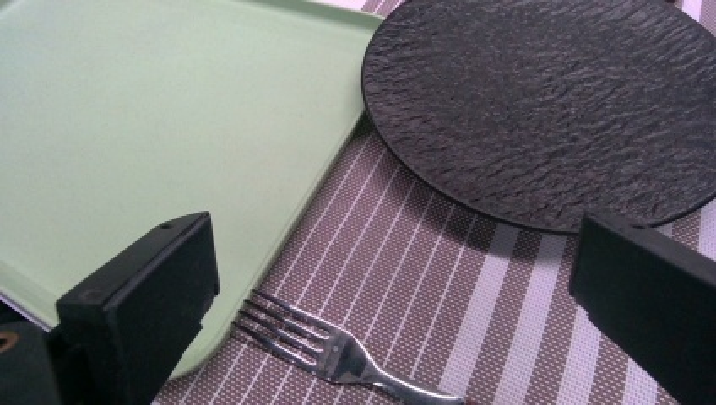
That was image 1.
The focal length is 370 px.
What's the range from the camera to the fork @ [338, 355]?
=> Roughly 16.8 centimeters from the viewpoint.
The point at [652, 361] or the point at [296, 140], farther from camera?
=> The point at [296, 140] is further.
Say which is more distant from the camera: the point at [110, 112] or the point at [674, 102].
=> The point at [110, 112] is further away.
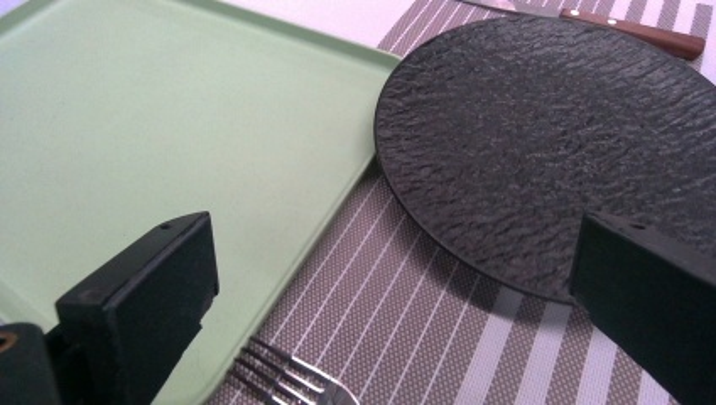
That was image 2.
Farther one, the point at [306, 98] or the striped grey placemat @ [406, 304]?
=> The point at [306, 98], I'd say.
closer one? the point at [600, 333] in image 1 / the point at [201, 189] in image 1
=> Pretty sure it's the point at [600, 333] in image 1.
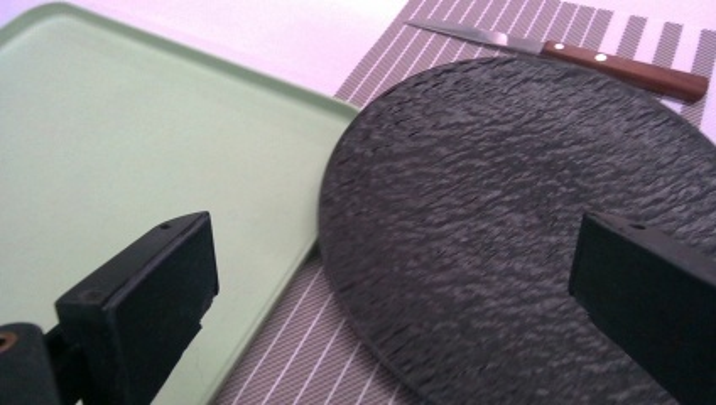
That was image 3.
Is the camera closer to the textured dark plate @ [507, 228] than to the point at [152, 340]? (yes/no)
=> No
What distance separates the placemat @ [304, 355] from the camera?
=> 18.2 centimeters from the camera.
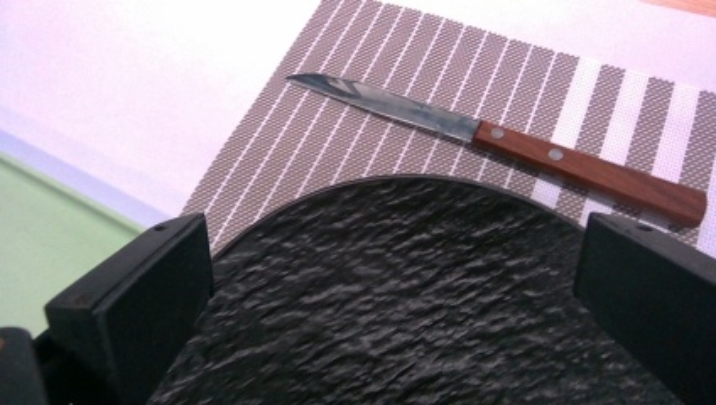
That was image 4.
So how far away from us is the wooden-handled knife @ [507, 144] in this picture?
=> Roughly 16.8 centimeters.
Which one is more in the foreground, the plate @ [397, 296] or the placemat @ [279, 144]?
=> The plate is the nearer one.
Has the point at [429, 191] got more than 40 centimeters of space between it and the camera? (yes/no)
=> No
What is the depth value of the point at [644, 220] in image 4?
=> 15.9 centimeters, roughly.
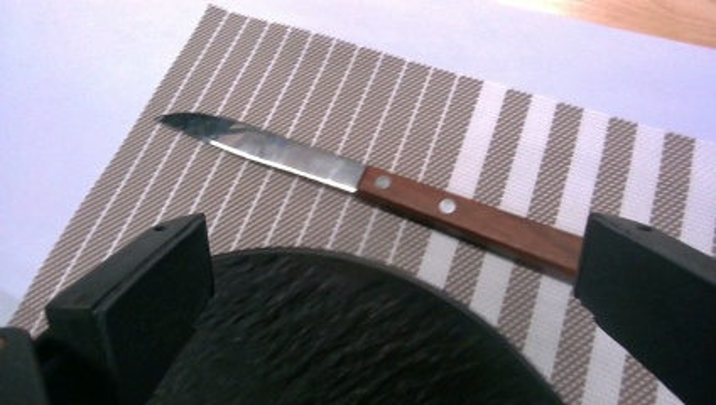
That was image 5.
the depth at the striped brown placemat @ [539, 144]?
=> 15.9 centimeters, roughly.
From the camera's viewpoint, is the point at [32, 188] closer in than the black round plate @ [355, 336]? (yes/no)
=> No
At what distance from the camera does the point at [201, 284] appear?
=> Its depth is about 8.4 centimeters.
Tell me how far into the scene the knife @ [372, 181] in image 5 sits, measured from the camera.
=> That's 14.9 centimeters.
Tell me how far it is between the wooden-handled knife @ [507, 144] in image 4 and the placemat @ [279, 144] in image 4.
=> 11.3 centimeters or so.
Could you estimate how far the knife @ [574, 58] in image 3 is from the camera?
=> The knife @ [574, 58] in image 3 sits about 24.5 centimeters away.
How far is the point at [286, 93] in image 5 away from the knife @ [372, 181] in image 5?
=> About 6.7 centimeters apart.
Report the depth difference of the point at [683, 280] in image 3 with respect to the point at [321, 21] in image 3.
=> Around -24.7 centimeters, I think.
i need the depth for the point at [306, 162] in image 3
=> Its depth is about 23.8 centimeters.
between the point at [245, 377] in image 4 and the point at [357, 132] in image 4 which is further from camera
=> That's the point at [357, 132] in image 4.
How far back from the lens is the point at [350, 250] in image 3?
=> 18.3 centimeters from the camera.
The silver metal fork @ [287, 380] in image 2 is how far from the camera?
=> I'd estimate 17.3 centimeters.
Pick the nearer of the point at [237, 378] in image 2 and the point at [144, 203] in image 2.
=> The point at [237, 378] in image 2, it seems.
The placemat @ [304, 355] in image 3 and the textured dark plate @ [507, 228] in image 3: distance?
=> About 12.1 centimeters, straight-line.
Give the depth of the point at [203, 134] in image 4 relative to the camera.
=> About 20.1 centimeters from the camera.
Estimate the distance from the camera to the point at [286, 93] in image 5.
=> Its depth is about 17.8 centimeters.
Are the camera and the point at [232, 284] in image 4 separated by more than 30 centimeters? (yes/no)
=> No
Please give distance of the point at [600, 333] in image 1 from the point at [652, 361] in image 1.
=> About 10.8 centimeters apart.
